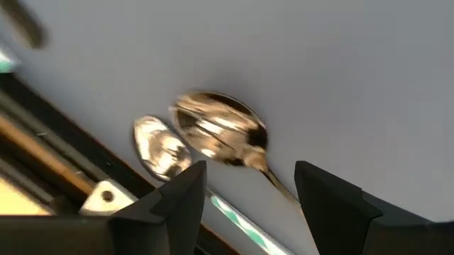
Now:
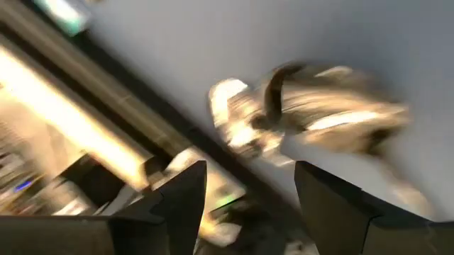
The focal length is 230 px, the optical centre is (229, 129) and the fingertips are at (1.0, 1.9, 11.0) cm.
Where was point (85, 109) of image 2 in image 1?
out of view
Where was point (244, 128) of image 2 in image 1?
[169, 158]
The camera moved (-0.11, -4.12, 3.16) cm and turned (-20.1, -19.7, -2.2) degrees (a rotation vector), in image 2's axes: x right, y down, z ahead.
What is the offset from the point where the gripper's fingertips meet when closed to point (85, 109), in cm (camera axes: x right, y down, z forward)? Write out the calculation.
In image 1: out of view, so can't triangulate
Depth: about 18.6 cm
Right of the camera = (x - centre x) * depth / focal length = (85 - 229) * 18.6 / 230 = -11.6 cm
Down from the camera = (y - centre y) * depth / focal length = (109 - 129) * 18.6 / 230 = -1.6 cm
From the fingertips = (right, down, depth) - fingertips = (-11.6, -1.6, 18.6) - (1.0, 1.9, 11.0) = (-12.6, -3.5, 7.6) cm
Between the fingers? no
